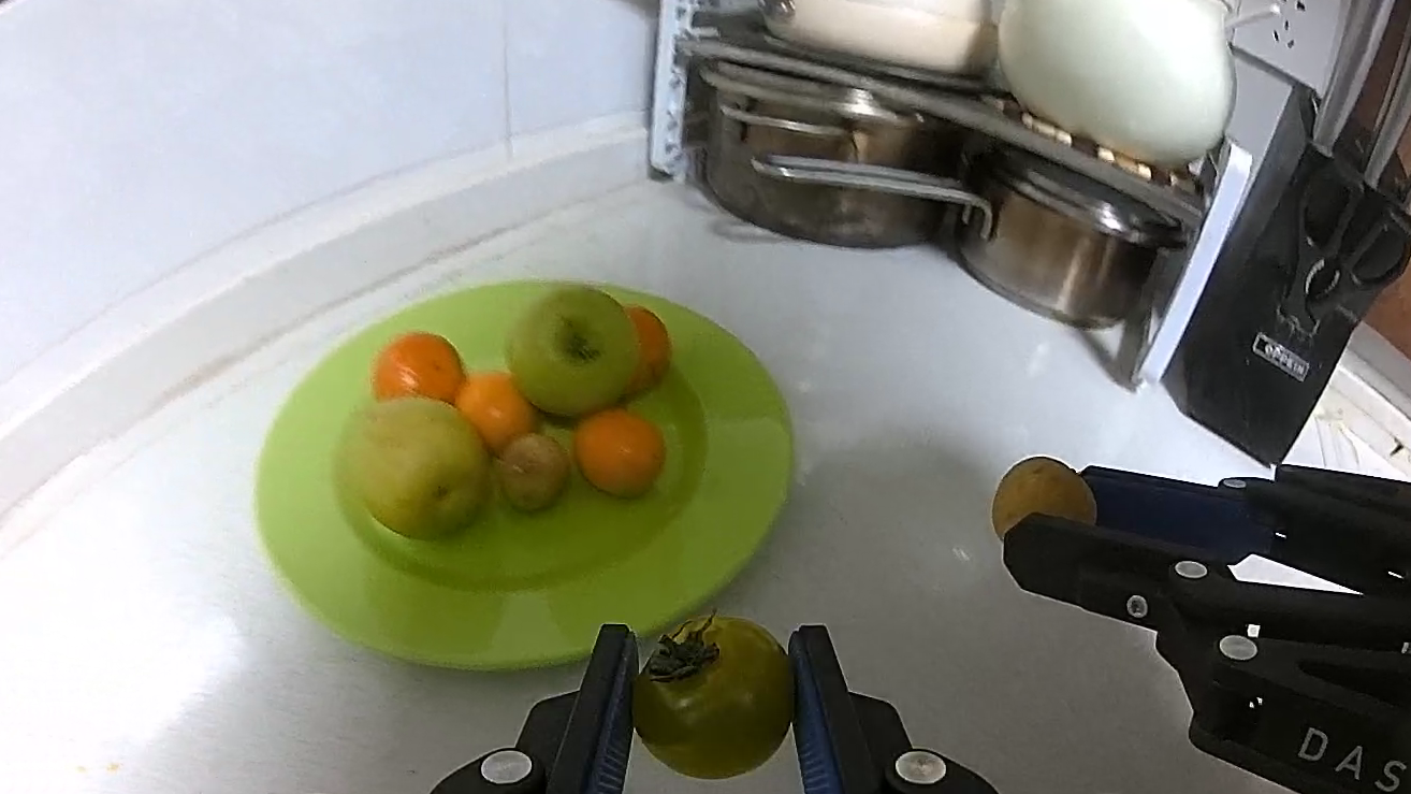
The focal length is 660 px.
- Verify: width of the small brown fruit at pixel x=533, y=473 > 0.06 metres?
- No
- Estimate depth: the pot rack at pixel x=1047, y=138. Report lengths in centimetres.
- About 30 centimetres.
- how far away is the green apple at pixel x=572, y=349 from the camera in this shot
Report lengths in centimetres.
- Roughly 23 centimetres.
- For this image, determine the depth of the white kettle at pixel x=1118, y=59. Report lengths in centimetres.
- The depth is 25 centimetres.
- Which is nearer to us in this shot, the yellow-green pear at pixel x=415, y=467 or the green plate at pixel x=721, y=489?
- The yellow-green pear is closer.
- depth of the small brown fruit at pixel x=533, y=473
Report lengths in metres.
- 0.23 metres or so.
